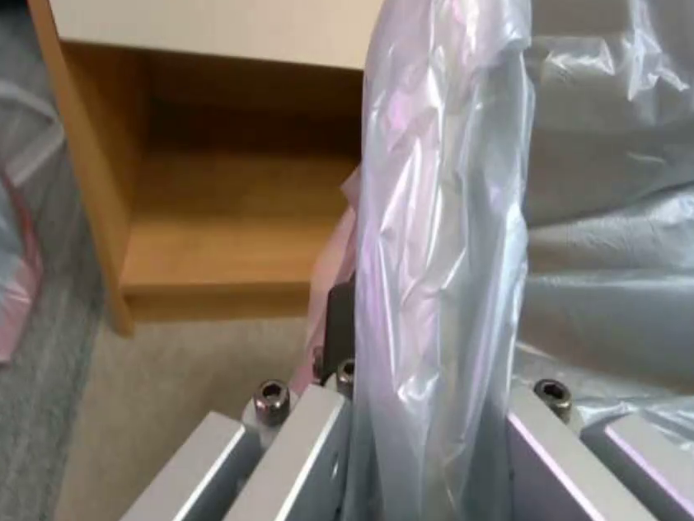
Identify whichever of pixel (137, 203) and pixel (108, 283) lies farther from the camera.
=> I'd go with pixel (137, 203).
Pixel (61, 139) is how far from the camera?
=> Somewhere near 65.5 cm.
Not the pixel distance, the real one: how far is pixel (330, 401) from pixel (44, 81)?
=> Around 87.8 cm, point to point.
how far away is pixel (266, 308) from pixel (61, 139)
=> The distance is about 42.8 cm.
